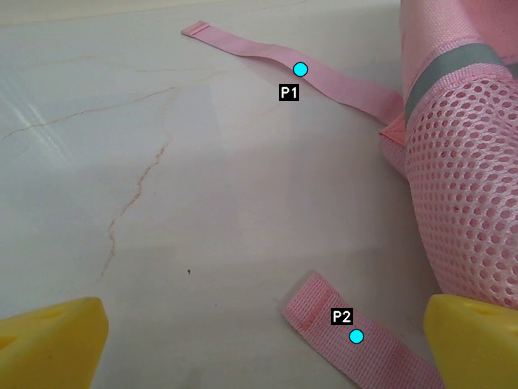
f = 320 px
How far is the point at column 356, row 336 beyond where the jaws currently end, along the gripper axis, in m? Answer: 0.028 meters from the fingertips.
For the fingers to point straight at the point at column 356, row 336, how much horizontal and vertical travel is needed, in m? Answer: Move 0.040 meters right and 0.043 meters down to align with the point at column 356, row 336.
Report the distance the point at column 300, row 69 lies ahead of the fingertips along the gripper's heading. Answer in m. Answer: The point at column 300, row 69: 0.209 meters.
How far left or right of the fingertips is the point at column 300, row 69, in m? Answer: Best guess: 0.031 meters right.
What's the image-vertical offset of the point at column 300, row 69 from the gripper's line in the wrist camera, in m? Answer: Around 0.051 meters up, I think.
